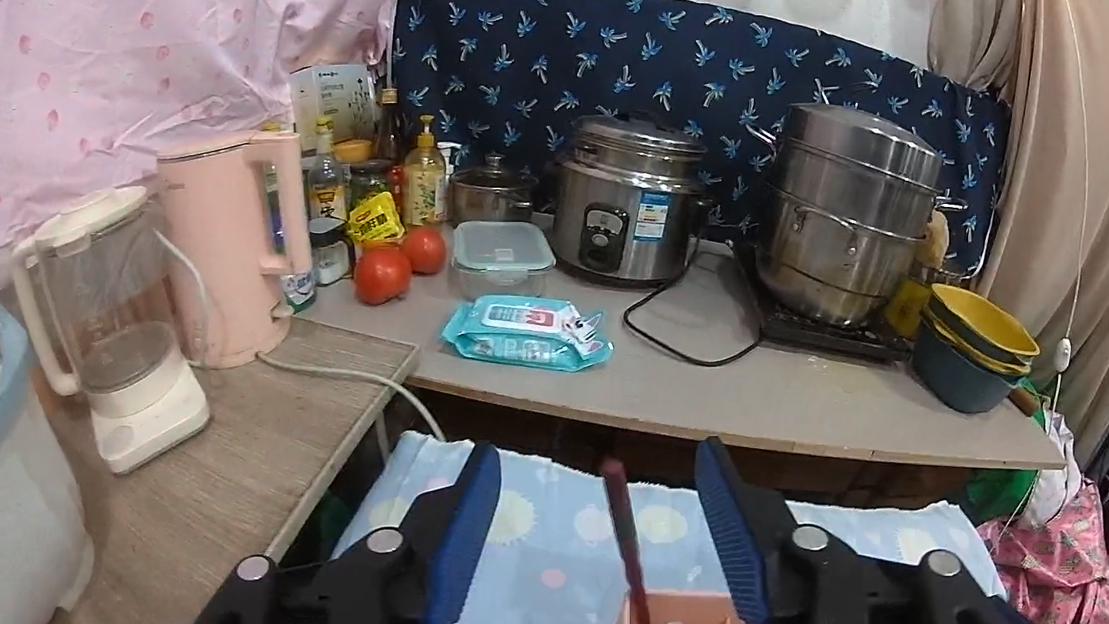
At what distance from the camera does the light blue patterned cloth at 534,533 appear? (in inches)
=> Maybe 14.7in.
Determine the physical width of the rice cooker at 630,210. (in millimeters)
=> Something like 241mm.
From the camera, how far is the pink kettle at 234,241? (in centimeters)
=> The depth is 37.2cm.
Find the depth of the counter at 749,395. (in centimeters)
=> Roughly 57.2cm from the viewpoint.
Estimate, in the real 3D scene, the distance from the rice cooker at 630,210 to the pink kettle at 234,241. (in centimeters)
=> About 54.1cm.
